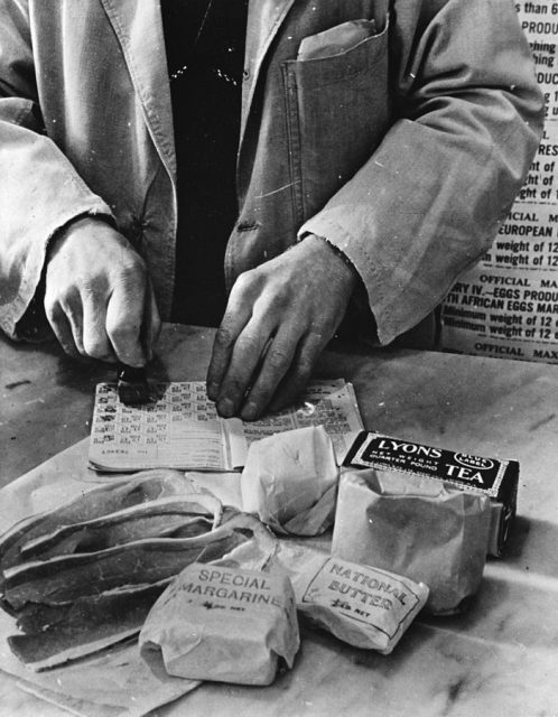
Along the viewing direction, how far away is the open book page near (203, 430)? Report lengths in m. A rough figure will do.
1.12 m
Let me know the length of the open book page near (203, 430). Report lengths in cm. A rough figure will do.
21 cm
